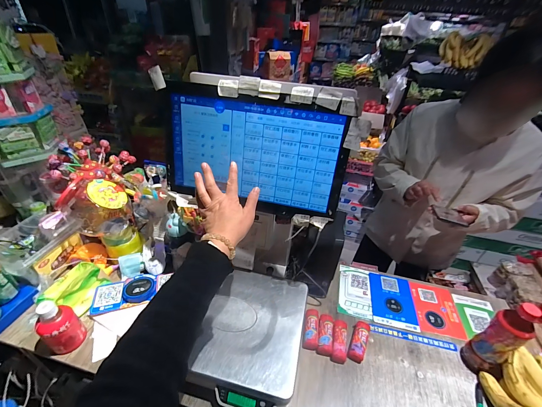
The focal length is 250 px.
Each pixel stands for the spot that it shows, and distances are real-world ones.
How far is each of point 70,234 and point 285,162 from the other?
2.227 feet

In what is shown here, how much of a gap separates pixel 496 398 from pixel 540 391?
9.0 cm

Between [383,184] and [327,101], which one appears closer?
[327,101]

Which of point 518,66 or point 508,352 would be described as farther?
point 518,66

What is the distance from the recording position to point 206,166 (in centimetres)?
49.6

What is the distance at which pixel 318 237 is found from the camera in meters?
0.640

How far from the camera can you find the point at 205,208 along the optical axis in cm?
48.7

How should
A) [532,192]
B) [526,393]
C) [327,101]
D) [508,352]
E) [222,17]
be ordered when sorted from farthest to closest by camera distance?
[222,17] → [532,192] → [508,352] → [526,393] → [327,101]

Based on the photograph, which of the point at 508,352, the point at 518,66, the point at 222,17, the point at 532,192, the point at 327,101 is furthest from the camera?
the point at 222,17

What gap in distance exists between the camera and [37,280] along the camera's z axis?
27.55 inches

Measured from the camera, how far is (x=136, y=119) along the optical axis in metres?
2.503

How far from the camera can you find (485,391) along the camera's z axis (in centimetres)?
56.7

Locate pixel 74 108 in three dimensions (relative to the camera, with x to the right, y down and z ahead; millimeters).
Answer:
(-897, -434, 1163)

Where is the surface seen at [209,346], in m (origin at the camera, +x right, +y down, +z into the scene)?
(-0.128, 0.300, 0.533)

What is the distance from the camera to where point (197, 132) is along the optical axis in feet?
1.735

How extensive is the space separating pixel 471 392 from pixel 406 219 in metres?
0.577

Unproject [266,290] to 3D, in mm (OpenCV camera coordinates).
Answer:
(-10, 222, 650)

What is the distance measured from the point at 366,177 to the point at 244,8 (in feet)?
6.318

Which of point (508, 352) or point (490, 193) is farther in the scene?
point (490, 193)

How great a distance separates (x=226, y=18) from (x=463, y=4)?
6.345 feet

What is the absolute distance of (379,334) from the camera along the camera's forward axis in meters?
0.667

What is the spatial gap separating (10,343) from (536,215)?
294.8 cm

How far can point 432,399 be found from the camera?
56.0 cm
